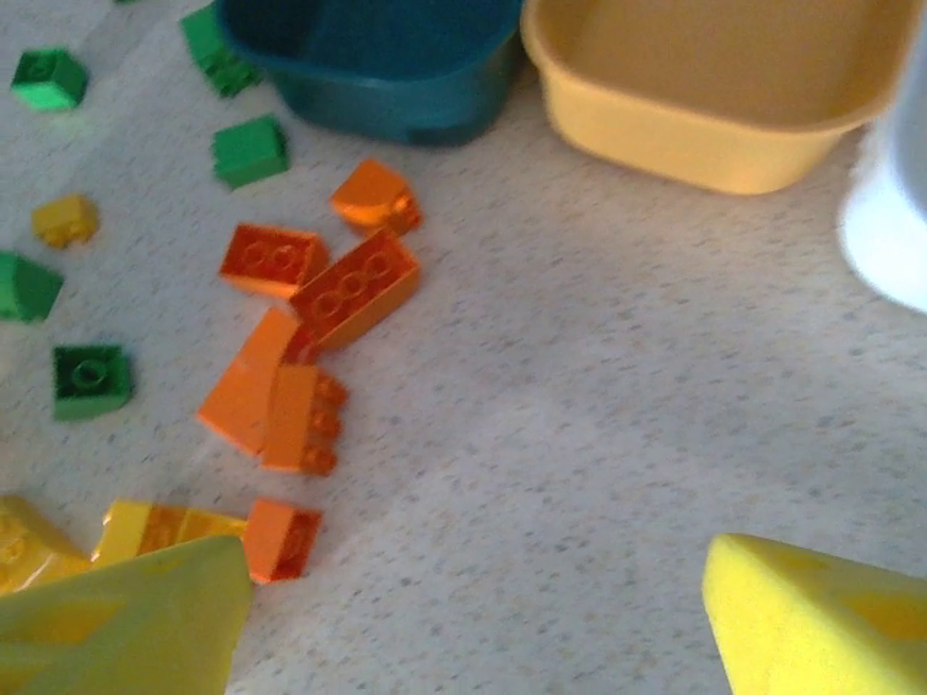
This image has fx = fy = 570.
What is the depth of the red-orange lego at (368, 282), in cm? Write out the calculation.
Actual size ≈ 6.2 cm
Edge pixels: (308, 329), (408, 252)
Size in the image = √((408 - 308)² + (329 - 252)²) = 126 px
Depth = focal length × actual size / size in the image = 570 × 6.2 / 126 = 28.0 cm
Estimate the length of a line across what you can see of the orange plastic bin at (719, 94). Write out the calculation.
Actual size ≈ 14.3 cm
Edge pixels: (545, 97), (891, 97)
Size in the image = 891 - 545 = 346 px
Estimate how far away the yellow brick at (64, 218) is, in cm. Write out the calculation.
Actual size ≈ 2.5 cm
Edge pixels: (59, 199), (71, 241)
Size in the image = √((71 - 59)² + (241 - 199)²) = 44 px
Depth = focal length × actual size / size in the image = 570 × 2.5 / 44 = 32.4 cm
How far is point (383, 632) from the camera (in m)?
0.249
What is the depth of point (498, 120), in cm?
32.3
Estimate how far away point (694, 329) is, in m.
0.269
